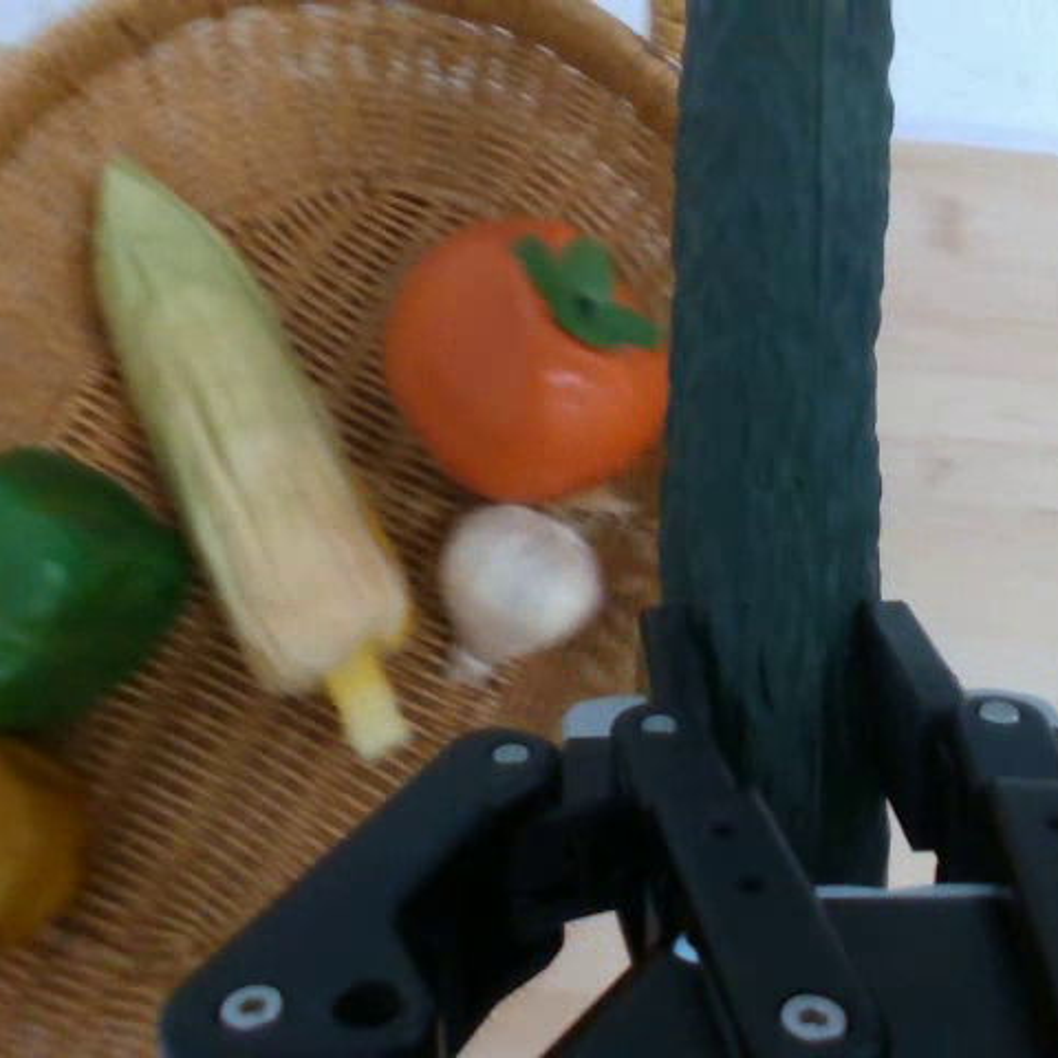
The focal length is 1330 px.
I need the width of the garlic bulb. [millimeters] Just the number. -> 47
